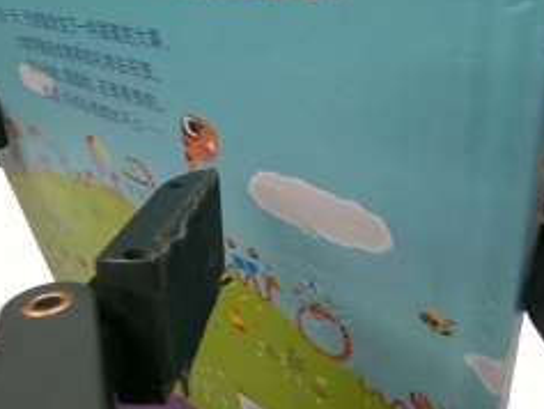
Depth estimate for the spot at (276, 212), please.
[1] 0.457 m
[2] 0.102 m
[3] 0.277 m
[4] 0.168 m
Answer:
2
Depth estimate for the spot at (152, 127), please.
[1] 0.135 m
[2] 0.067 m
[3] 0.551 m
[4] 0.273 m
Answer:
1
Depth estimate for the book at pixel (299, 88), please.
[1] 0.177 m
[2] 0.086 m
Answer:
2
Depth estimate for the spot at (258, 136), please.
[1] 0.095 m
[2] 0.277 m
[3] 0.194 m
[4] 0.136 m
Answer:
1
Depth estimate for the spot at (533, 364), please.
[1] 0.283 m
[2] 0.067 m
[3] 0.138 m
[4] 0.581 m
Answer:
1
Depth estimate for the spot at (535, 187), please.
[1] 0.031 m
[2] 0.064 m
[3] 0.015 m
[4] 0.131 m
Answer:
2
